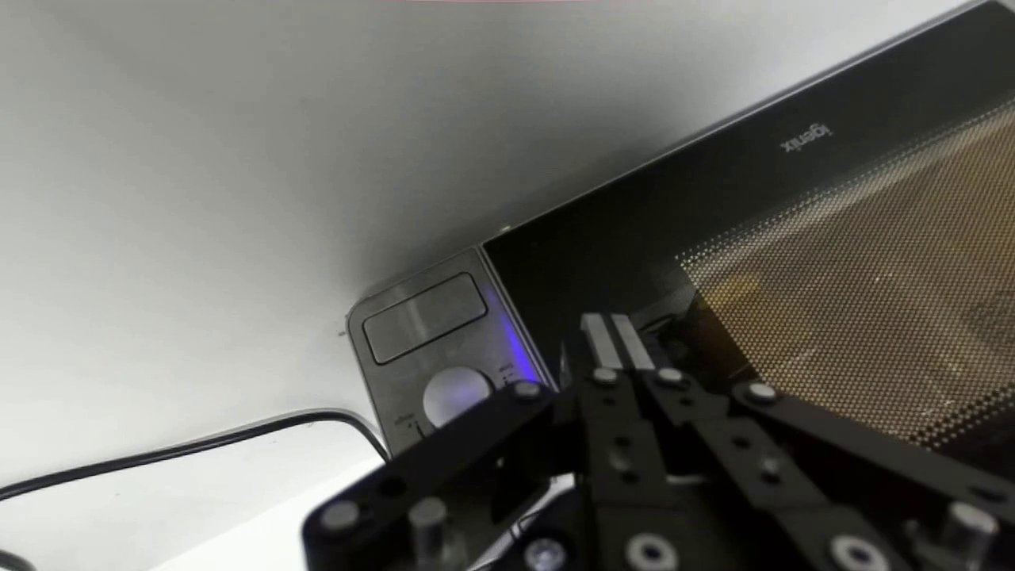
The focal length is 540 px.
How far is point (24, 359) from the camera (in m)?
0.228
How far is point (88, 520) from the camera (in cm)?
38.0
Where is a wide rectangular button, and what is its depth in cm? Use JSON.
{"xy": [424, 316], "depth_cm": 26.7}
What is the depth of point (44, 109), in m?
0.153
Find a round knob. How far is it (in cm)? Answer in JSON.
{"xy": [456, 394], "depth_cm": 23.9}
